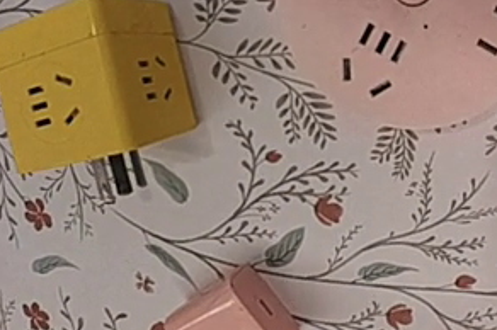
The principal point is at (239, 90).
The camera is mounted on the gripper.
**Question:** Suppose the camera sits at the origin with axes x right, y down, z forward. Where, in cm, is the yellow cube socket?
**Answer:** (-5.3, -0.5, 20.3)

